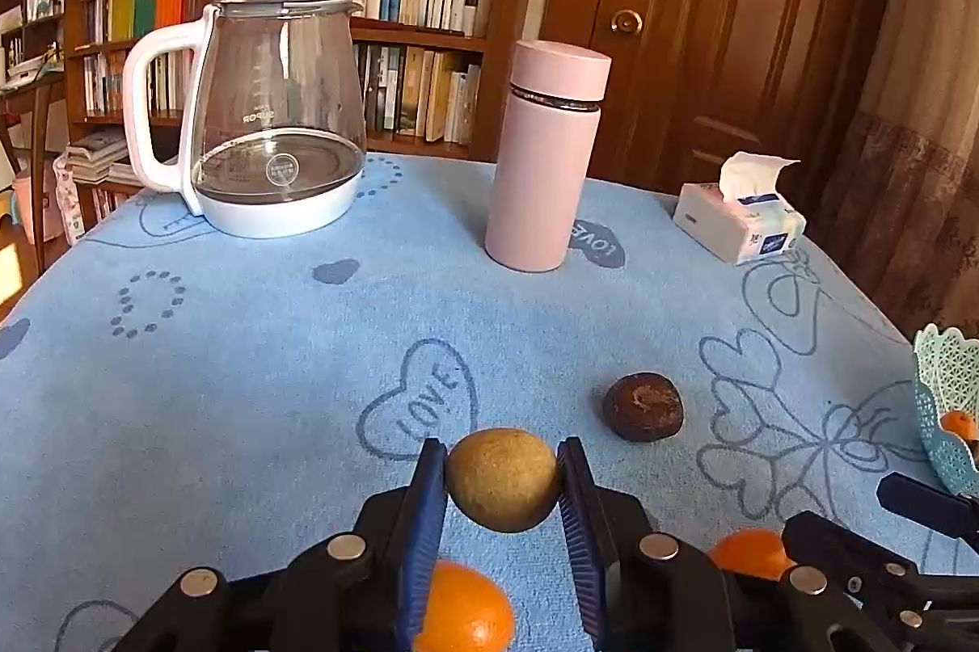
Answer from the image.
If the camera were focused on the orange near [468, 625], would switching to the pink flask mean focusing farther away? yes
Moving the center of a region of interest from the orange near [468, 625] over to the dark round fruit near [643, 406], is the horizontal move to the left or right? right
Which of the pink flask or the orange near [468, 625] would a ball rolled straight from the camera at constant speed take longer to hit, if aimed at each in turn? the pink flask
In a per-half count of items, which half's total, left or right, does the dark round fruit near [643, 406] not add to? left
